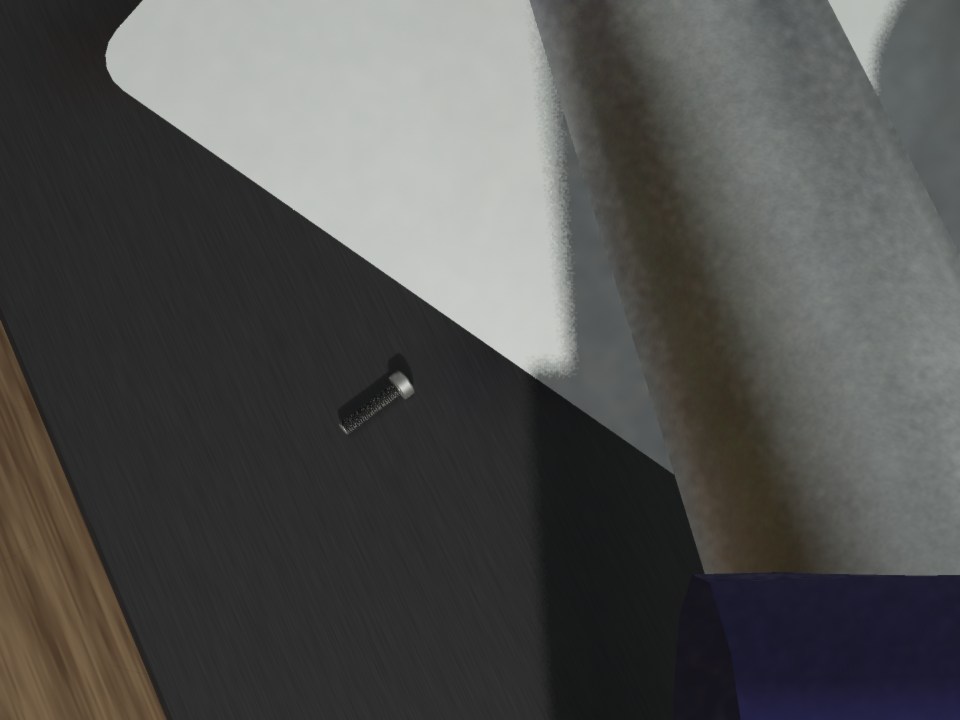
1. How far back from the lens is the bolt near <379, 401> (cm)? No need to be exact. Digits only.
56
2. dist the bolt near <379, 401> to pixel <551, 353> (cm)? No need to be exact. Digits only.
6
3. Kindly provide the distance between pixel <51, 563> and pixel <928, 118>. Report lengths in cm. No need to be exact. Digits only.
86
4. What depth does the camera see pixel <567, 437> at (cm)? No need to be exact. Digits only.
57
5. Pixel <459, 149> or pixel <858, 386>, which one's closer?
pixel <858, 386>
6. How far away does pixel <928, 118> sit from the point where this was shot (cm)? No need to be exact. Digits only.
60
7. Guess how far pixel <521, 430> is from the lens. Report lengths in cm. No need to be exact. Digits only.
57
